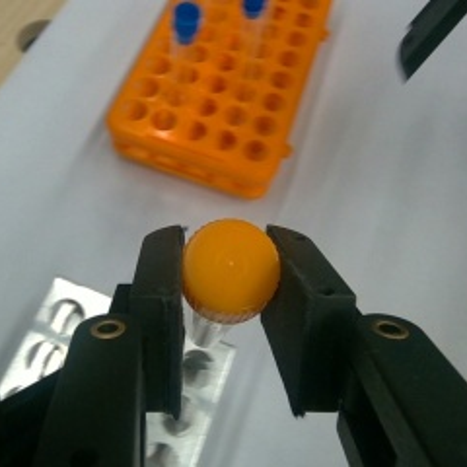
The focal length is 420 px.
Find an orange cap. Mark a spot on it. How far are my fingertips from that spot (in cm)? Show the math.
Where the fingertips would meet: pixel (221, 261), depth ≈ 11.4 cm
Orange cap: pixel (232, 257), depth ≈ 8.1 cm
Forward = object depth - fingertip depth = 8.1 - 11.4 = -3.3 cm
Right of the fingertips ≈ 0.0 cm
Down from the fingertips ≈ -0.3 cm
Straight-line distance = sqrt(forward^2 + right^2 + down^2) = sqrt((-3.3)^2 + 0.0^2 + (-0.3)^2) = 3.3 cm
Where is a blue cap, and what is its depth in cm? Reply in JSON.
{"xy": [183, 20], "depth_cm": 23.0}
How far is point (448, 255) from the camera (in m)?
0.318
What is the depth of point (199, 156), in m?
0.287
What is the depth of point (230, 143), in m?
0.298
